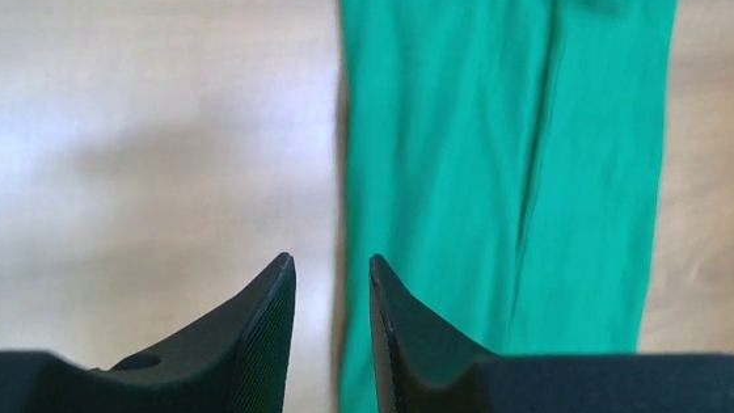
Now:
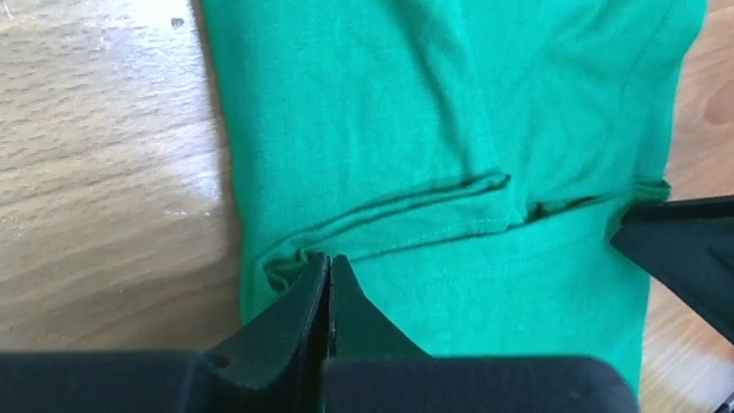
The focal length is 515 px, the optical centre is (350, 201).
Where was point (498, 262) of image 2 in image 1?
hidden
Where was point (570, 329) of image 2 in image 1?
out of view
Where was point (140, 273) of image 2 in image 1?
hidden
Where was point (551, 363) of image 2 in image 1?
on the gripper
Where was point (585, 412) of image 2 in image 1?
on the gripper
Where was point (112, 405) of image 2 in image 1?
on the gripper
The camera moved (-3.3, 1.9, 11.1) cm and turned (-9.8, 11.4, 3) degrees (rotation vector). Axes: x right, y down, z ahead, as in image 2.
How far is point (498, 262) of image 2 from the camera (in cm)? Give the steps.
Match in image 1: hidden, so can't triangulate
Depth ~ 19.9 cm
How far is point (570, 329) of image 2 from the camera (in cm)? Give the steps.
Match in image 1: out of view, so can't triangulate
Depth ~ 24.0 cm
